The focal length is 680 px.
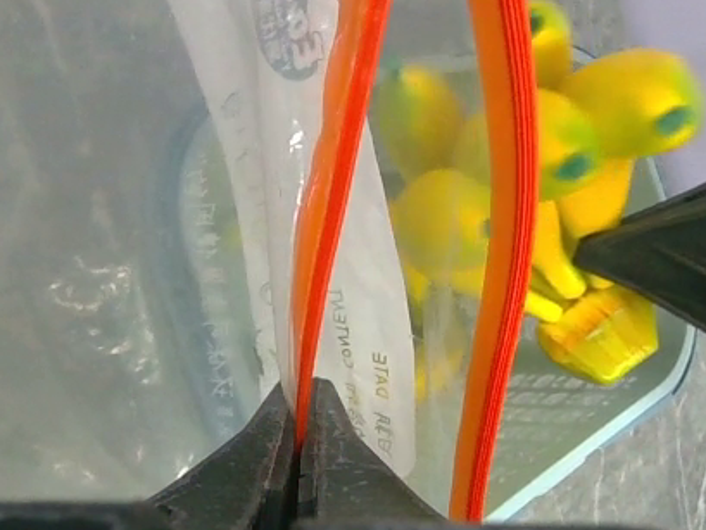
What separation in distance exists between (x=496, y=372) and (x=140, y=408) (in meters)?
0.28

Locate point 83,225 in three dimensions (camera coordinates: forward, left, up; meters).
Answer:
(0.367, 0.147, 0.021)

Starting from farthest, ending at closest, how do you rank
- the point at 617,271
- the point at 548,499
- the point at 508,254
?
the point at 548,499
the point at 617,271
the point at 508,254

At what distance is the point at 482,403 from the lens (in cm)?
13.5

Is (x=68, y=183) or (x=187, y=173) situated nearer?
(x=68, y=183)

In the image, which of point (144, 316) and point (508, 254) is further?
point (144, 316)

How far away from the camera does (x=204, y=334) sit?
39.0 centimetres

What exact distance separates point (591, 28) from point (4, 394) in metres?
0.64

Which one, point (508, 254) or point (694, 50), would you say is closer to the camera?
point (508, 254)

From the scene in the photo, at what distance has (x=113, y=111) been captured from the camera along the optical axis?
390 mm

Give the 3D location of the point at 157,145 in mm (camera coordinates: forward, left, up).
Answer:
(402, 115, 70)

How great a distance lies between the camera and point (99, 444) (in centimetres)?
34.6

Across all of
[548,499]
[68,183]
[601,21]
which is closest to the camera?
[68,183]

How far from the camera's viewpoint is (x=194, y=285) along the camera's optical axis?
1.286ft

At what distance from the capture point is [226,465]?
0.10m

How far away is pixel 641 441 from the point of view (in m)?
0.62

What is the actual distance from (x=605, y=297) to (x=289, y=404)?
0.755 ft

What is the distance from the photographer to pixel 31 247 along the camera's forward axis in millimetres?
348

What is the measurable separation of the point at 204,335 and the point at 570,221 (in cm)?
21.1

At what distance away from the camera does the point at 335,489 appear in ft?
0.28

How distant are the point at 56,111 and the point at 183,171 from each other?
77 millimetres

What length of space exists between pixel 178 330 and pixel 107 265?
0.05m

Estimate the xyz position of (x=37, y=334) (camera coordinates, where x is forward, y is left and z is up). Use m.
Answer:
(0.340, 0.162, -0.035)
